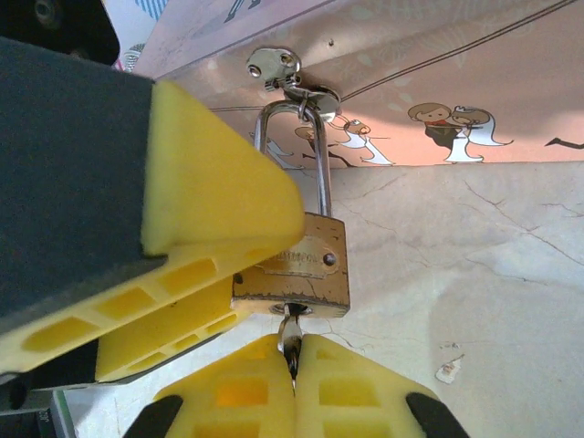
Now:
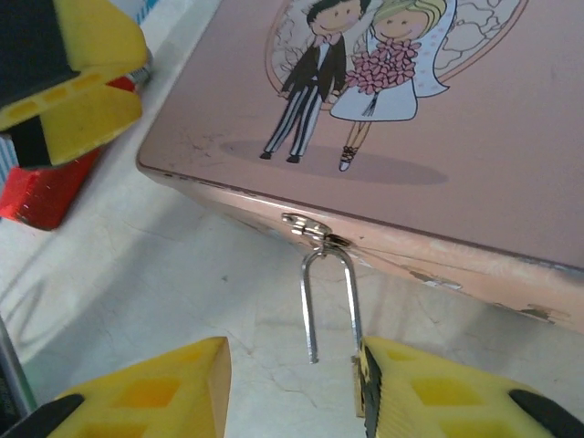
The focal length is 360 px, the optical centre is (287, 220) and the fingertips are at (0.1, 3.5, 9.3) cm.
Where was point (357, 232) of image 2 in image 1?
[322, 33]
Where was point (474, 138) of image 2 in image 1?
out of view
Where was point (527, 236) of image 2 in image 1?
out of view
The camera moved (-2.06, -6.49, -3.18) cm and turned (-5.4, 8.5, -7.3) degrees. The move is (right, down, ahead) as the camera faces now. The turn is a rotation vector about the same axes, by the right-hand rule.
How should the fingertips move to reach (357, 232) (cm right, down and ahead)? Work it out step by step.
Same point in image 1: (322, 33)
Lens distortion: small
With the camera's turn undone = (322, 33) rotated by (5.4, -8.5, 7.3) degrees = (296, -8)
Parallax in y = -8 - 232 = -240 px
Pixels from centre = -8 - 220 = -228 px
Depth = (focal length * move down - pixels from centre * move ahead) / parallax = (360 * (-6.49) - (-228) * (-3.18)) / (-240) = (-2336.4 - 725.04) / (-240) = -3061.44 / (-240) = 12.8 cm
Right of the camera = (x - centre x) * depth / focal length = (357 - 287) * 12.8 / 360 = 2.5 cm
Down from the camera = (y - centre y) * depth / focal length = (232 - 220) * 12.8 / 360 = 0.4 cm
From the fingertips = (right, down, depth) - fingertips = (2.5, 0.4, 12.8) - (0.1, 3.5, 9.3) = (2.4, -3.1, 3.5) cm
Is that point where the fingertips would close? no
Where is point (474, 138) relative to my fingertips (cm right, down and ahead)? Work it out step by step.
Same point in image 1: out of view, so can't triangulate
Estimated depth: about 11.3 cm
Right of the camera = (x - centre x) * depth / focal length = (474 - 287) * 11.3 / 360 = 5.9 cm
Down from the camera = (y - centre y) * depth / focal length = (138 - 220) * 11.3 / 360 = -2.6 cm
From the fingertips = (right, down, depth) - fingertips = (5.9, -2.6, 11.3) - (0.1, 3.5, 9.3) = (5.8, -6.1, 2.0) cm
Is that point where the fingertips would close? no
